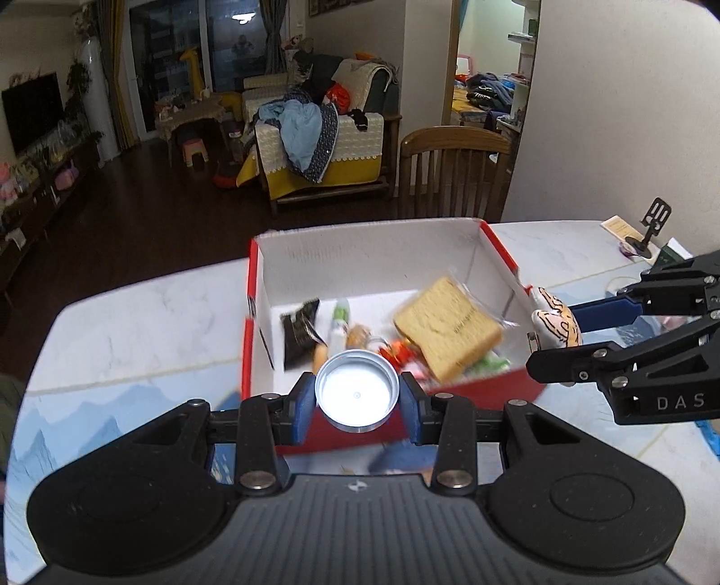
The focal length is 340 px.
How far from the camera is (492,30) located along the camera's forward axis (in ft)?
9.953

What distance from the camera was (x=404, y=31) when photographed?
56.04 inches

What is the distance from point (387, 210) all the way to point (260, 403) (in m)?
2.017

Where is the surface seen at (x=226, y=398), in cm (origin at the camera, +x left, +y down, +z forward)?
(14.2, 11.0, 33.8)

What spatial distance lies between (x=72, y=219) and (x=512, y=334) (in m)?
3.361

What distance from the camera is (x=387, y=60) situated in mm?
1714

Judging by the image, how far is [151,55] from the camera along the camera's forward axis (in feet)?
9.418

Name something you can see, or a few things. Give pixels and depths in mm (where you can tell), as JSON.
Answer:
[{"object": "wooden chair", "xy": [450, 176], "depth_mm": 1137}, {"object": "red box", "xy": [270, 252], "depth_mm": 378}, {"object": "dark packet", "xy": [299, 335], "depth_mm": 359}, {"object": "wrapped bread slice", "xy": [448, 333], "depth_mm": 325}, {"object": "round silver tin lid", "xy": [357, 396], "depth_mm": 151}, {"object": "phone stand", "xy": [650, 230]}]

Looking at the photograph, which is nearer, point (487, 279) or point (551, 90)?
point (487, 279)

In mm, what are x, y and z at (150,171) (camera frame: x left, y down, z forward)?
(2070, -1280, 2742)

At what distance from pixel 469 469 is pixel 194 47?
4898mm

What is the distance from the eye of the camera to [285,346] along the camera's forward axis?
1.215ft

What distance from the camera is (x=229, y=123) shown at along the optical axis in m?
2.837

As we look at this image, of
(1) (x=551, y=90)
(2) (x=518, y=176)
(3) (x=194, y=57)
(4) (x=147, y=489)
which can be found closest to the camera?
(4) (x=147, y=489)

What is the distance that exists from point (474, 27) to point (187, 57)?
3.843m

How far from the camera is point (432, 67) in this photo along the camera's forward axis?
5.339ft

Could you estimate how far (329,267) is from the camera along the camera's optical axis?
410 millimetres

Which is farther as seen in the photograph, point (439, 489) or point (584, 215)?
point (584, 215)
